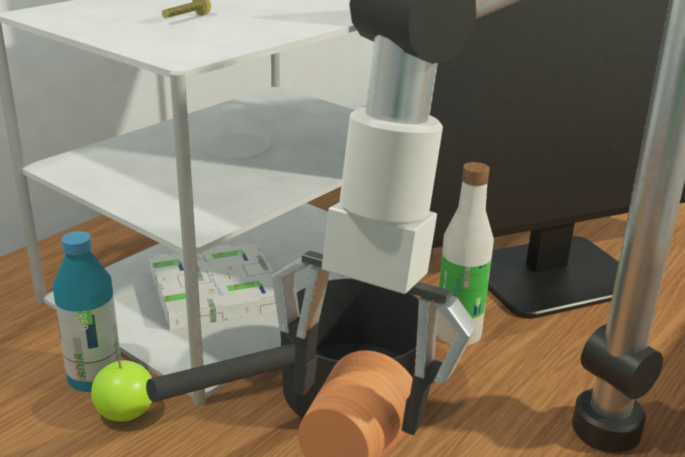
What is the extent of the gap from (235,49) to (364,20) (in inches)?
12.76

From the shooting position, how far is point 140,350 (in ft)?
3.279

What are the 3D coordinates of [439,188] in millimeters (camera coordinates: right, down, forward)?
(122, -50, 1041)

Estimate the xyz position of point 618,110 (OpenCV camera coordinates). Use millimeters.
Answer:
(367, -157, 1097)

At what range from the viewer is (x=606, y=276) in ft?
3.871

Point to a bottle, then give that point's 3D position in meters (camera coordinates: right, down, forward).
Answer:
[467,252], at (0.148, 0.028, 0.976)

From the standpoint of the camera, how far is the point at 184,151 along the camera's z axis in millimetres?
780

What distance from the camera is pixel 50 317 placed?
1.069 metres

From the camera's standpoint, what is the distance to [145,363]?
3.209ft

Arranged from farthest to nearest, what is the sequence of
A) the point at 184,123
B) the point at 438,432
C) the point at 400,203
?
the point at 438,432, the point at 184,123, the point at 400,203

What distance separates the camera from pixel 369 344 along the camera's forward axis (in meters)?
1.027

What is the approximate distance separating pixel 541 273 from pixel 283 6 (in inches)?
20.56

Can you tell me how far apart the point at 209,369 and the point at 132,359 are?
0.770 ft

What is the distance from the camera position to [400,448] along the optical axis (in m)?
0.871

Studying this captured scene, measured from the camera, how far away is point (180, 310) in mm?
1036

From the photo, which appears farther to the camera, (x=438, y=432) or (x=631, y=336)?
(x=438, y=432)

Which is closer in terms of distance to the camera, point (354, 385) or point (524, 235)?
point (354, 385)

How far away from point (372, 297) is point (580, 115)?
36.8cm
